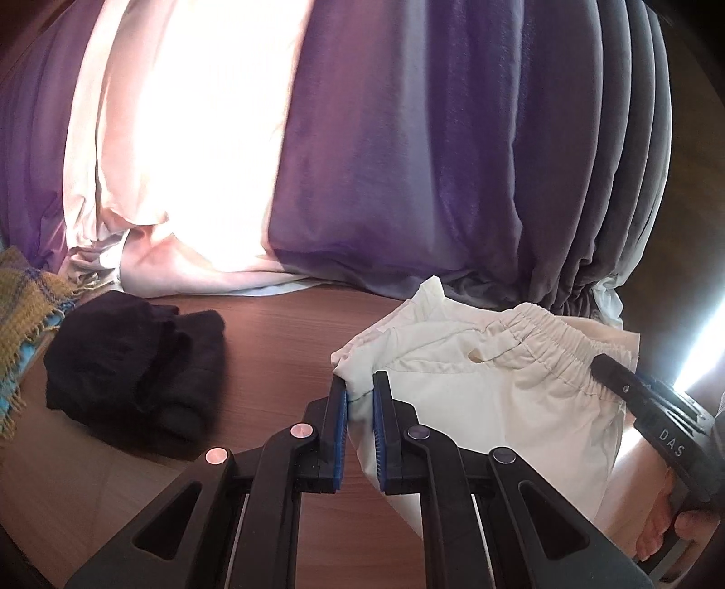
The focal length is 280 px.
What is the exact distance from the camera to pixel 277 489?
5.3 centimetres

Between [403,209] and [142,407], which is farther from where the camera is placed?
[403,209]

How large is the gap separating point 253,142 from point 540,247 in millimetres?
509

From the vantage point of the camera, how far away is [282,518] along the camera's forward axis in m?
0.045

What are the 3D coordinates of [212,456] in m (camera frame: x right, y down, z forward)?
(-0.042, 0.043, 0.061)

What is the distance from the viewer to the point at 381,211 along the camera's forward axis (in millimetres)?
401

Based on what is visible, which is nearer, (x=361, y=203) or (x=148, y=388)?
(x=148, y=388)

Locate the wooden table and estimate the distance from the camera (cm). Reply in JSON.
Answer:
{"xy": [272, 340], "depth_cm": 36.9}

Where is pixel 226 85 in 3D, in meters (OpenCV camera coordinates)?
(-0.181, -0.292, 0.256)

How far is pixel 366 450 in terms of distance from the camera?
0.108 metres

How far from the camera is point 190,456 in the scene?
0.210 metres

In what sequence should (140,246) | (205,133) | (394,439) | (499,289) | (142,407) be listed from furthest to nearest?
(499,289) > (140,246) > (205,133) > (142,407) > (394,439)

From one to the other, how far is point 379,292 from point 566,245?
0.361 m

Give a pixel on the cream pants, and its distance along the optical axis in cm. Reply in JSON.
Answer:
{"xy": [489, 389], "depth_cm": 16.0}

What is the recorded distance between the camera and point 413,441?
73 millimetres

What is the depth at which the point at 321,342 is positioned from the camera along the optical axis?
0.384m

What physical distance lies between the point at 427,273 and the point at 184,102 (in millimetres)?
520

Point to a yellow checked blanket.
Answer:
[27, 307]

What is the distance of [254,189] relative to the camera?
15.72 inches

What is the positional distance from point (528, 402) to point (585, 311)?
49.8 centimetres
